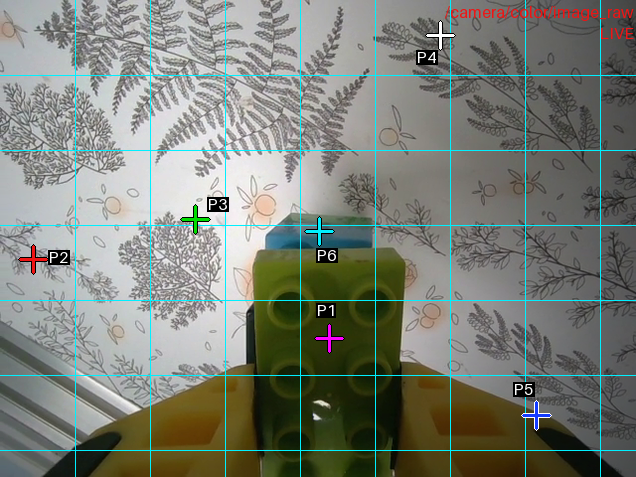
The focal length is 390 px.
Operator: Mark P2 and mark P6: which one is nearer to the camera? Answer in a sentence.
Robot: Of mark P2 and mark P6, nearest the camera position is mark P6.
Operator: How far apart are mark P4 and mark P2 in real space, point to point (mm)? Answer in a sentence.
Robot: Taking depth into account, mark P4 and mark P2 are 239 millimeters apart.
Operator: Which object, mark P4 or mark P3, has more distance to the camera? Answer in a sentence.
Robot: In terms of distance to the camera, between mark P4 and mark P3 the larger belongs to mark P3.
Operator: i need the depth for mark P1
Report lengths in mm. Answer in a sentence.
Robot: The depth of mark P1 is 85 millimeters.
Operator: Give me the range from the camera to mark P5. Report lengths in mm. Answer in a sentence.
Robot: From the look of it, mark P5 is 66 millimeters from the camera.
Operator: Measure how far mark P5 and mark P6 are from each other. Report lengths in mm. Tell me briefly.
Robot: Straight-line distance, mark P5 to mark P6: 88 millimeters.
